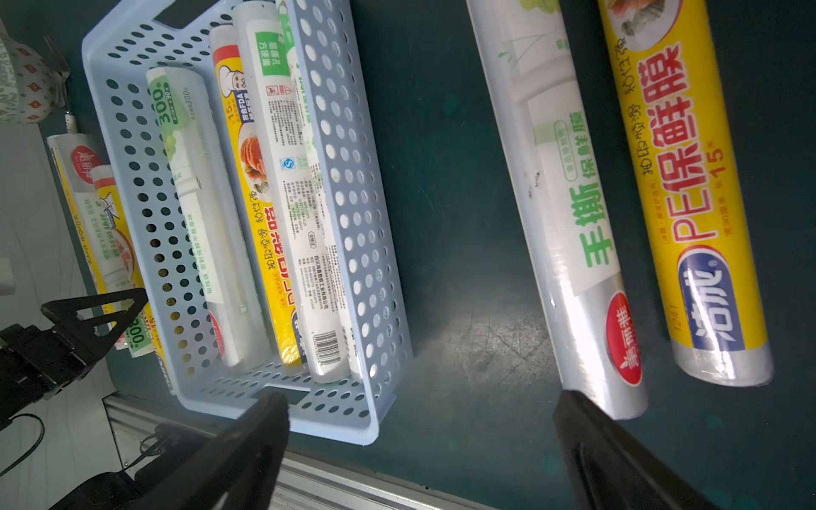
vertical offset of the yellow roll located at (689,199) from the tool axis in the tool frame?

up: 43 mm

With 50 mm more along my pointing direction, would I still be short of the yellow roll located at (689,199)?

yep

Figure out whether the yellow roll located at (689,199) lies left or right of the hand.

right

